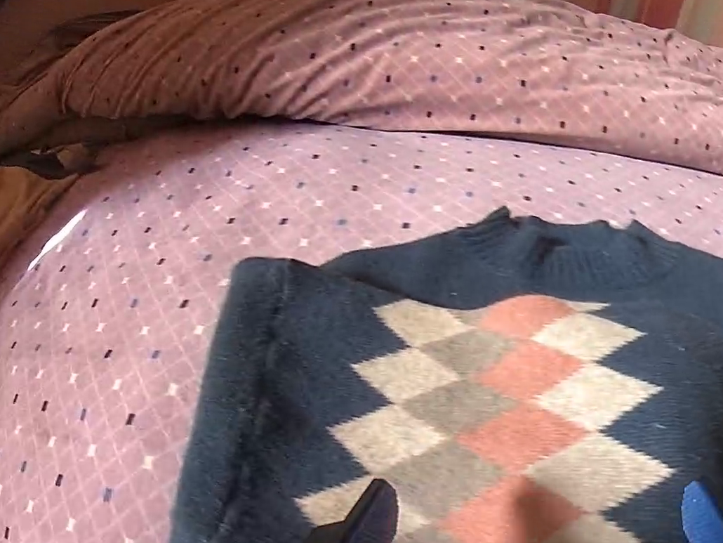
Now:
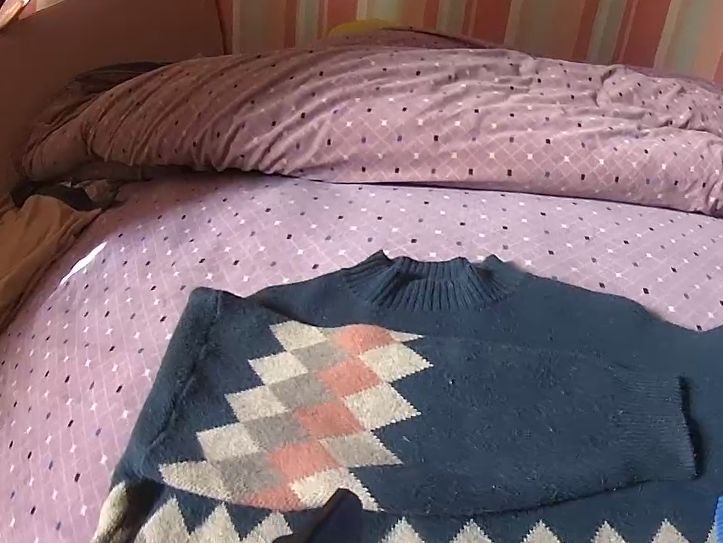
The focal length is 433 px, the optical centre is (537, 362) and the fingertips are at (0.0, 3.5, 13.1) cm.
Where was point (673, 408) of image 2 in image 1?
out of view
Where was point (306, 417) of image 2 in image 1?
[482, 440]
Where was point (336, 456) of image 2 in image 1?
[563, 493]
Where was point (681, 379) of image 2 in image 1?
out of view
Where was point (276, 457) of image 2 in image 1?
[462, 526]
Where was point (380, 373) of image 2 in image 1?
[577, 352]
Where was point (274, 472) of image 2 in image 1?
out of view
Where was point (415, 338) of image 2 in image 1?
[601, 307]
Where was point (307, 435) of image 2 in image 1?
[497, 470]
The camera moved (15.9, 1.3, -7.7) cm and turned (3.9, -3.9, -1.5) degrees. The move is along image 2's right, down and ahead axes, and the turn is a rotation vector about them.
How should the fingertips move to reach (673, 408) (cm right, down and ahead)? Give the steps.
In image 1: out of view, so can't triangulate
Depth by eye ≈ 33.4 cm
Right of the camera ≈ 10.9 cm
Down from the camera ≈ 3.7 cm
Offset = (right, down, depth) - fingertips = (10.9, 3.7, 33.4) - (0.0, 3.5, 13.1) = (10.9, 0.2, 20.3) cm
Between the fingers? no
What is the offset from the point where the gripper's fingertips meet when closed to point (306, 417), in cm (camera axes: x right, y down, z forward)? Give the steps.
In image 1: (482, 440)
Lens distortion: too large to triangulate
Depth by eye ≈ 27.0 cm
Right of the camera ≈ -16.2 cm
Down from the camera ≈ 3.8 cm
Offset = (right, down, depth) - fingertips = (-16.2, 3.8, 27.0) - (0.0, 3.5, 13.1) = (-16.2, 0.3, 13.9) cm
Between the fingers? no
